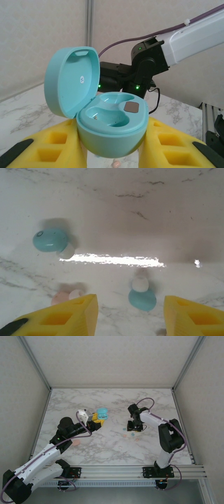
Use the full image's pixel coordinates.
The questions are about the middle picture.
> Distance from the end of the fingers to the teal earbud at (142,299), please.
2.3 cm
